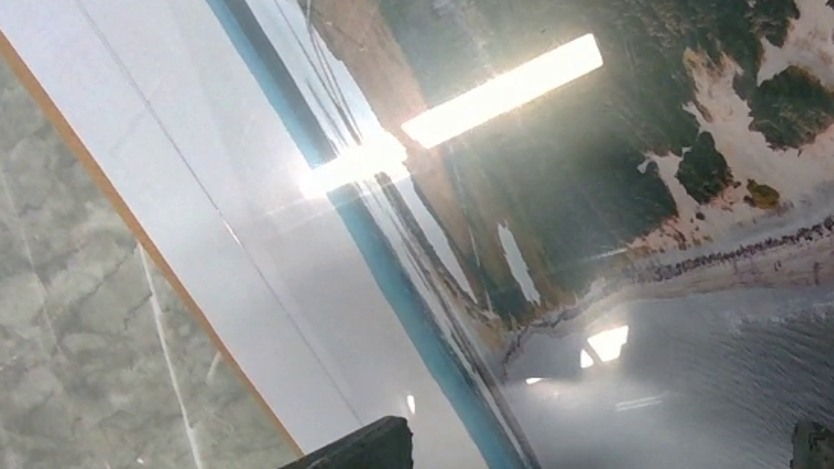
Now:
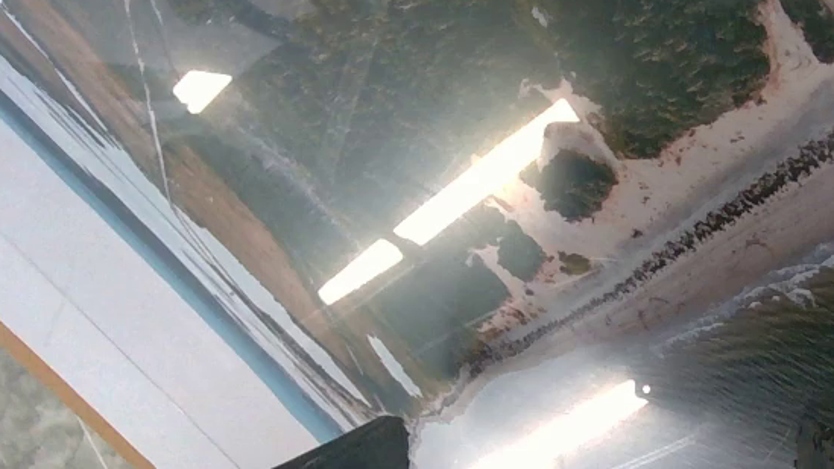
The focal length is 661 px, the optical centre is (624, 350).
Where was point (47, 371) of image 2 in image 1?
[104, 184]
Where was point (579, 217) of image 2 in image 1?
[785, 146]
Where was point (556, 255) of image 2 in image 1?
[744, 182]
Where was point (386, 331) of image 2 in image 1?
[521, 223]
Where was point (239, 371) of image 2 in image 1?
[334, 231]
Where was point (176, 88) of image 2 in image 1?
out of view
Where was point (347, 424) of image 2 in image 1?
[442, 315]
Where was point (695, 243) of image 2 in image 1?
out of view
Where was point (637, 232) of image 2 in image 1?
out of view
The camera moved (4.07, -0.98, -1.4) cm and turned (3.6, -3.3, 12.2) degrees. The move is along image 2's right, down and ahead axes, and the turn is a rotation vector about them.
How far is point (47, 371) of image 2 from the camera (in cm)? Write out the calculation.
In image 1: (104, 184)
Lens distortion: small
With the camera's turn undone = (104, 184) rotated by (-3.6, 3.3, -12.2) degrees = (149, 337)
Disparity in x = 149 − 47 = 102 px
Pixels from centre = 149 − 624 = -475 px
Depth = (focal length × move right − pixels from centre × move ahead) / disparity = (661 × 4.07 − (-475) × (-1.4)) / 102 = (2690.27 − 665) / 102 = 2025.27 / 102 = 19.9 cm
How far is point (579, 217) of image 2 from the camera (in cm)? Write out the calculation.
In image 1: (785, 146)
Lens distortion: small
With the camera's turn undone = (785, 146) rotated by (-3.6, 3.3, -12.2) degrees = (780, 155)
Disparity in x = 780 − 579 = 201 px
Pixels from centre = 780 − 624 = 156 px
Depth = (focal length × move right − pixels from centre × move ahead) / disparity = (661 × 4.07 − 156 × (-1.4)) / 201 = (2690.27 − (-218.4)) / 201 = 2908.67 / 201 = 14.5 cm
